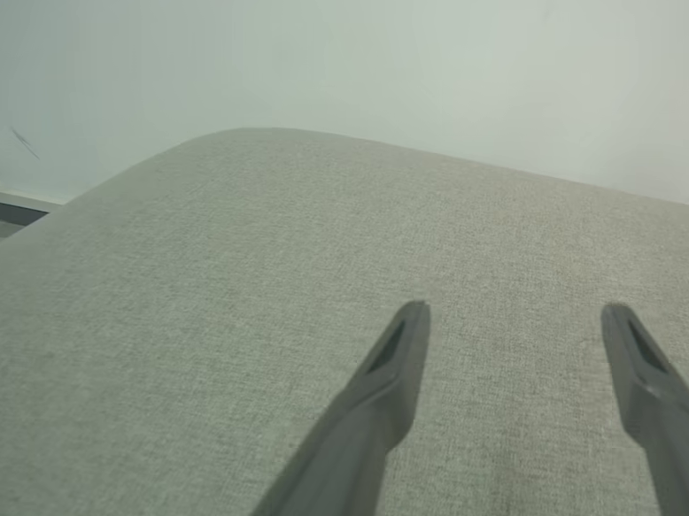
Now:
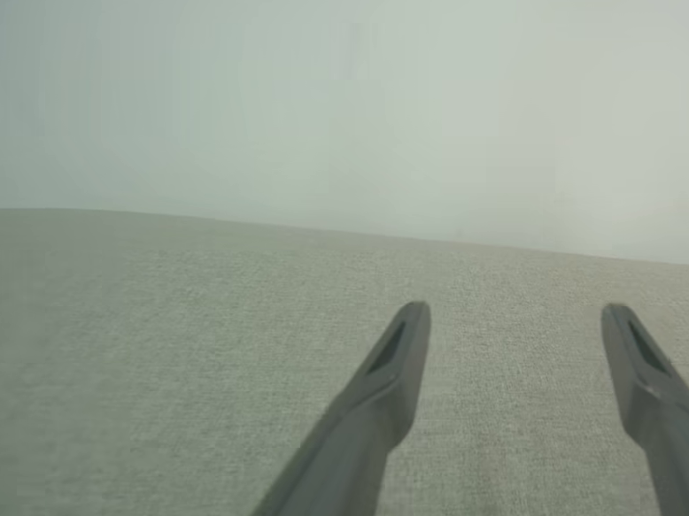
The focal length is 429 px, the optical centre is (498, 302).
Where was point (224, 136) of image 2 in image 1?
[428, 84]
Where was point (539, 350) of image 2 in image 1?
out of view
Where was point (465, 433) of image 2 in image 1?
[654, 311]
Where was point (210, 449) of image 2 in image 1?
[483, 288]
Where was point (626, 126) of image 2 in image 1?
out of view
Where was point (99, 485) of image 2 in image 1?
[421, 296]
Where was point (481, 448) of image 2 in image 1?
[667, 322]
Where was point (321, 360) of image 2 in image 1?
[543, 249]
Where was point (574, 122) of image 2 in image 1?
out of view
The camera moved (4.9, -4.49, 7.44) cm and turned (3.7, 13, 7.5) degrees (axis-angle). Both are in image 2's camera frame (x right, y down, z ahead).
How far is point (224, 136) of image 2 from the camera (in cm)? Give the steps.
Same point in image 1: (428, 84)
Lens distortion: too large to triangulate
Depth by eye: about 45.4 cm
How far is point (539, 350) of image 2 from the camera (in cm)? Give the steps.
Same point in image 1: out of view, so can't triangulate
Depth by eye: about 25.2 cm
